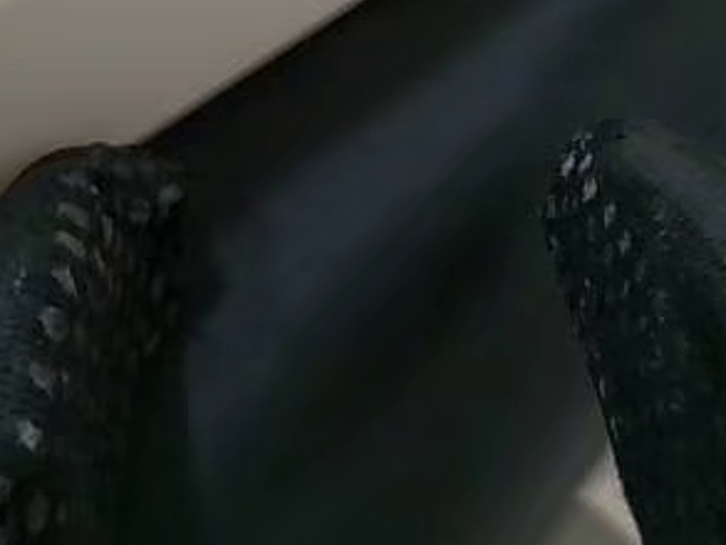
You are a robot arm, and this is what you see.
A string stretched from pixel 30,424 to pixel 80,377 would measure 0.8 cm.
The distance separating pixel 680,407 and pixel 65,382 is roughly 4.3 cm.
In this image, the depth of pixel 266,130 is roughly 11.5 cm.
